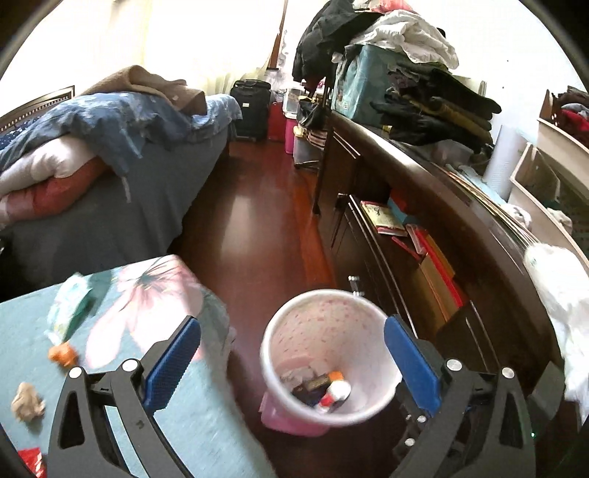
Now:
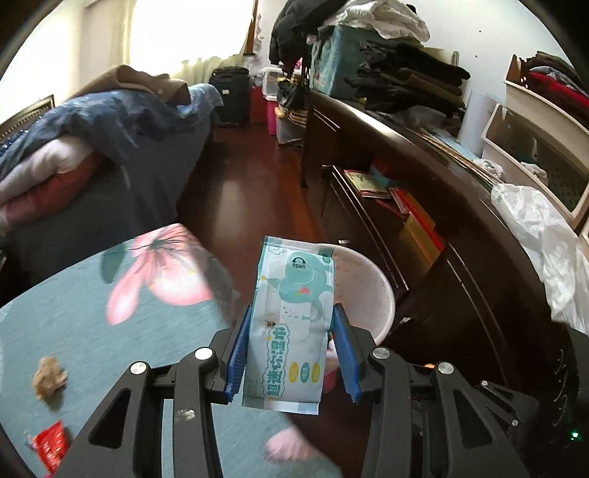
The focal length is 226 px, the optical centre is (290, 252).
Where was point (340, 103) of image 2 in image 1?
[362, 129]
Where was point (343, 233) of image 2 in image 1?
[353, 268]
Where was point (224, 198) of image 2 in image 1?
[233, 215]
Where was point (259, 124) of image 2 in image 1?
[277, 142]
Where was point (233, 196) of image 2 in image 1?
[243, 214]
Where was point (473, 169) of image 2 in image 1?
[501, 216]
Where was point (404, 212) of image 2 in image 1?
[421, 252]
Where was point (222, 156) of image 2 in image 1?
[236, 171]
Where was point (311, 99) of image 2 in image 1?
[332, 121]
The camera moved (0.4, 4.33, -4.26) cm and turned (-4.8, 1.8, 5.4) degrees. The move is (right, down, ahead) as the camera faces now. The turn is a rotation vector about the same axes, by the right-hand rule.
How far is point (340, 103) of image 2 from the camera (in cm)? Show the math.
In image 1: (362, 129)
Lens distortion: too large to triangulate
Estimated depth ≈ 67.4 cm
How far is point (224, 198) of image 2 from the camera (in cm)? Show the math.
In image 1: (233, 215)
Lens distortion: small
Without the rotation = (233, 215) rotated by (4.8, -1.8, -5.4) degrees = (220, 201)
Parallax in x = 220 - 224 = -4 px, too small to triangulate
Estimated depth ≈ 127.6 cm
